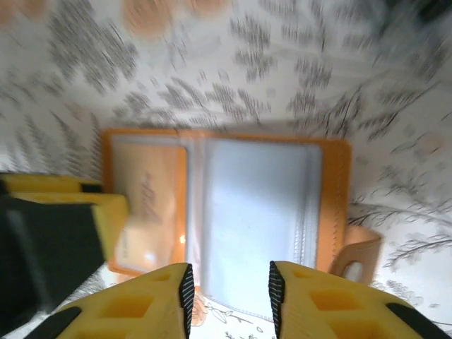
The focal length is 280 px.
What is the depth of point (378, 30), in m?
0.125
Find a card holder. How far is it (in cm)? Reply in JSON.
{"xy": [263, 199], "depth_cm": 14.7}
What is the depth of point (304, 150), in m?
0.144
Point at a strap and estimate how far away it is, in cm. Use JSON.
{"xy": [363, 241], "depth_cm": 13.8}
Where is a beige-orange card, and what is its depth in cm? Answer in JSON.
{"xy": [150, 173], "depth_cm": 18.2}
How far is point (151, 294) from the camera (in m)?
0.069
